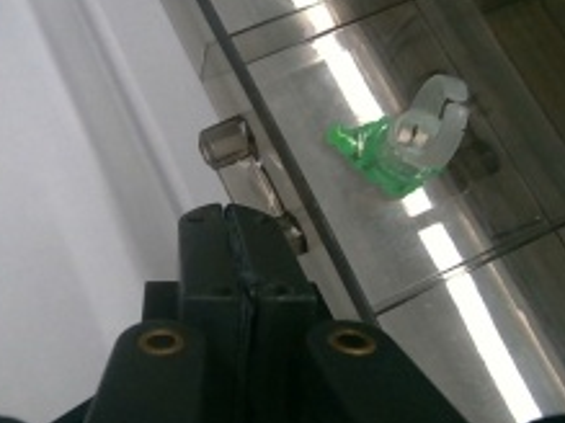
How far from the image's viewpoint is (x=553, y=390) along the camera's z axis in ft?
0.593

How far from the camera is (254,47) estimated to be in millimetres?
189

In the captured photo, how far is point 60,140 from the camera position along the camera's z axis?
0.162 metres

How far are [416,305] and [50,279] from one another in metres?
0.108

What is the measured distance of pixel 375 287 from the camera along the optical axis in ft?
0.575

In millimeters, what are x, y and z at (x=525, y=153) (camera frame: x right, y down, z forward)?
(67, -16, 174)

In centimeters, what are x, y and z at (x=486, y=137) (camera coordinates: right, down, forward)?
(5.8, -2.1, 17.6)

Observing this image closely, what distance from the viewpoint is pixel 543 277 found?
182mm

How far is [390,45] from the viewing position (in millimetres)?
194

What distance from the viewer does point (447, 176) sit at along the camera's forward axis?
19.4 centimetres

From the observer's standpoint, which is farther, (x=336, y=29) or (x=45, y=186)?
(x=336, y=29)

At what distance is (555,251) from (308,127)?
7.9 centimetres

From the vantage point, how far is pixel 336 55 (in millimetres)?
197

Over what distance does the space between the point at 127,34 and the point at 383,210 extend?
0.327 ft

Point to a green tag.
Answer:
[401, 137]

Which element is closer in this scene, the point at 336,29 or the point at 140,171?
the point at 140,171

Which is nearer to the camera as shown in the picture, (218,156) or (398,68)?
(218,156)

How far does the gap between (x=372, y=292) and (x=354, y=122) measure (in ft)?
0.183
